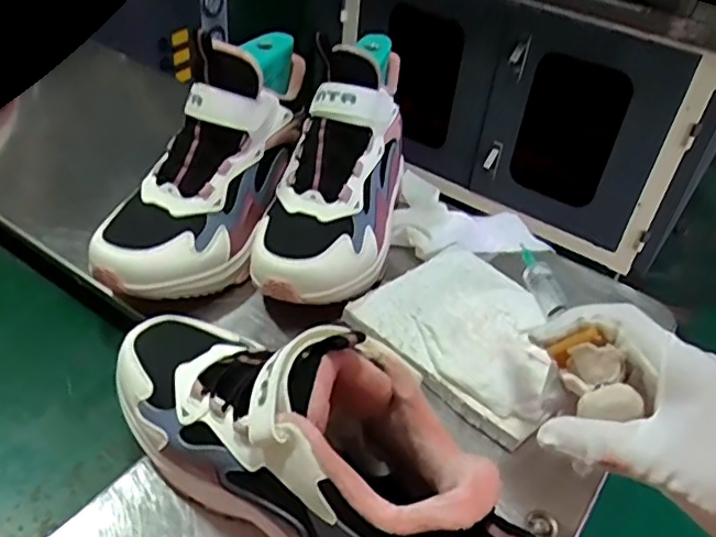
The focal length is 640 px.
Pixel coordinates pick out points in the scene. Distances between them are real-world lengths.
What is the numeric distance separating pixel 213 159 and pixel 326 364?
26.6cm

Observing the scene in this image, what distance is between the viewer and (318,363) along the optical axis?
10.96 inches

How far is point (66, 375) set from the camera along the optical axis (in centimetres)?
48.0

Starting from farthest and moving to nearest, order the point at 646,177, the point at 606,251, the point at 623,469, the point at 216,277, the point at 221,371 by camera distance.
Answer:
the point at 606,251
the point at 646,177
the point at 216,277
the point at 221,371
the point at 623,469

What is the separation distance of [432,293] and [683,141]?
1124 mm

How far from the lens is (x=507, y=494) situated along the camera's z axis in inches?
16.67

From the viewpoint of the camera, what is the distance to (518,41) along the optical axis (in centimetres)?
148.0

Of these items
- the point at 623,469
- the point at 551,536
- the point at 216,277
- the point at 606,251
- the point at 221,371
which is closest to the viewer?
the point at 623,469

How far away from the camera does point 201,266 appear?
0.48 metres

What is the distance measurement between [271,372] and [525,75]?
56.79 inches

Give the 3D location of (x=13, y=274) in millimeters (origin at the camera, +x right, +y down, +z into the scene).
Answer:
(-295, 5, 550)

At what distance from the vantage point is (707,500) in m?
0.28

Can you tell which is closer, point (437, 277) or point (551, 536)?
point (551, 536)

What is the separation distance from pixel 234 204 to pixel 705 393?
347mm

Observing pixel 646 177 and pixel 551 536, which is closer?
pixel 551 536

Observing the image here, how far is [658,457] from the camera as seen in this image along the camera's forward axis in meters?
0.28

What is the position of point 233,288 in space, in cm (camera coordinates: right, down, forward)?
(-10.0, 1.6, 51.5)

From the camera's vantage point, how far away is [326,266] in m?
0.47

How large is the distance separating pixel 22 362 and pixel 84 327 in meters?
0.05

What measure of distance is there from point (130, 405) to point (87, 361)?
140 millimetres

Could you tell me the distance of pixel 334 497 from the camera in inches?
10.52

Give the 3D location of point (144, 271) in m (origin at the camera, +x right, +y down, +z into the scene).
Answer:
(-0.153, 0.002, 0.459)

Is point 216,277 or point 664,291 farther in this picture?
point 664,291
